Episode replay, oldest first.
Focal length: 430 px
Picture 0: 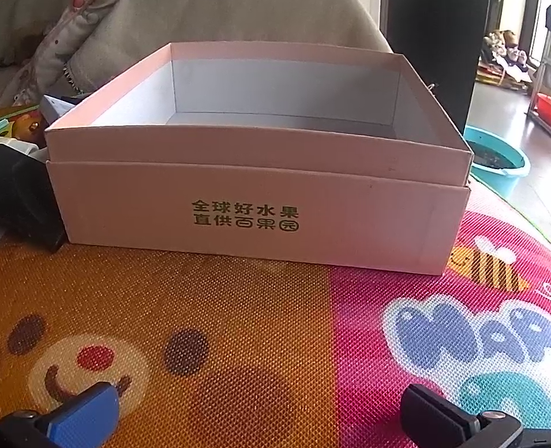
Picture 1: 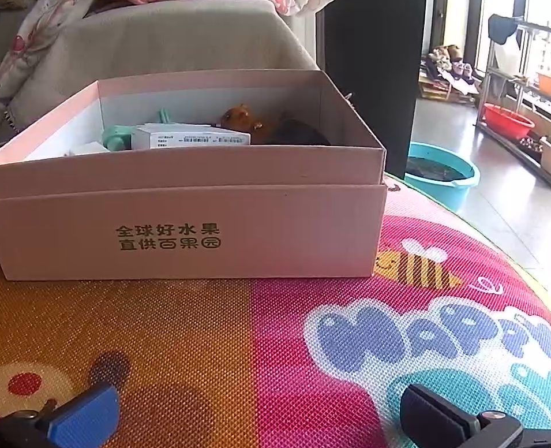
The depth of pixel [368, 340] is 0.17 meters.
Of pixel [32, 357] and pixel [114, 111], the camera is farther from pixel [114, 111].
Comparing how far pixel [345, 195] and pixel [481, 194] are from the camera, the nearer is pixel [345, 195].
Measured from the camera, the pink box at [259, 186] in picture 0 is 0.18 meters away.
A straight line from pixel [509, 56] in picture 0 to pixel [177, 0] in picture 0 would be 3.18 meters long.
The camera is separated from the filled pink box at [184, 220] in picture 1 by 0.19 meters.
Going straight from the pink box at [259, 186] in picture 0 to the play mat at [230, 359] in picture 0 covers 0.07 meters.
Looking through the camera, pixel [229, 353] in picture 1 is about 0.17 meters away.
